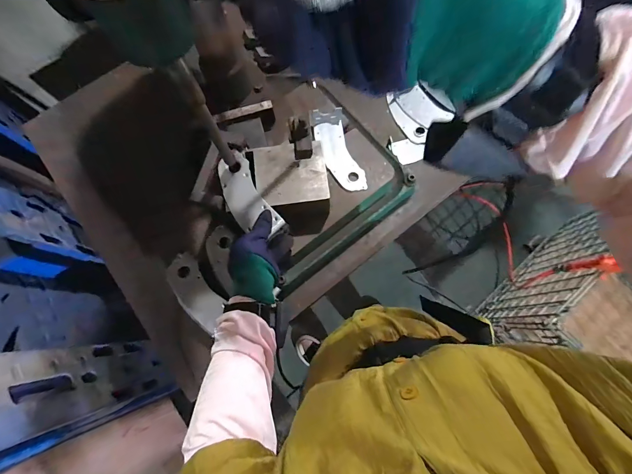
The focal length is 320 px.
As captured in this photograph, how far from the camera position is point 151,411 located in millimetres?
1001

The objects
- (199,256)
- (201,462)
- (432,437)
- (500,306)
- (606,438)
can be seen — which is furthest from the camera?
(500,306)

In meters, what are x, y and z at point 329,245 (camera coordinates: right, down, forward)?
(0.027, 0.018, 0.641)

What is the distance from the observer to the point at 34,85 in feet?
3.547

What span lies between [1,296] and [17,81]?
0.784 metres

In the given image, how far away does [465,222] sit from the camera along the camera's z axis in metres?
1.402

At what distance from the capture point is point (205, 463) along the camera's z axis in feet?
0.989

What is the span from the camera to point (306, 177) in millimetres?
561

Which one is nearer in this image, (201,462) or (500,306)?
(201,462)

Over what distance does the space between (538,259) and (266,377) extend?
116.0 cm

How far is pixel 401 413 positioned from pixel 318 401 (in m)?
0.082

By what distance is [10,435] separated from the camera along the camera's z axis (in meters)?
0.439

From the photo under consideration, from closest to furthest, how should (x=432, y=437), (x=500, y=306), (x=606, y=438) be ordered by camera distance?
(x=606, y=438)
(x=432, y=437)
(x=500, y=306)

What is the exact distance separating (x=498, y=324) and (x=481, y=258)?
1.440 ft

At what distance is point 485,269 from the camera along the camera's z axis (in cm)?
135.2

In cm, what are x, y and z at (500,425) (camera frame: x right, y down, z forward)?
(11.7, 12.0, 20.2)

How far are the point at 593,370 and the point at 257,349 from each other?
0.341 m

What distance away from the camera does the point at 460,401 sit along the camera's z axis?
0.735 ft

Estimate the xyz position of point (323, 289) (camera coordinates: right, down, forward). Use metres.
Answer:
(0.014, 0.104, 0.634)

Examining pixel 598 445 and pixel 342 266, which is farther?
pixel 342 266

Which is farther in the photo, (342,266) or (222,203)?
(342,266)

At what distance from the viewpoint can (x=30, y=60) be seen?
40.78 inches

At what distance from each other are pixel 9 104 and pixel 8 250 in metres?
0.537
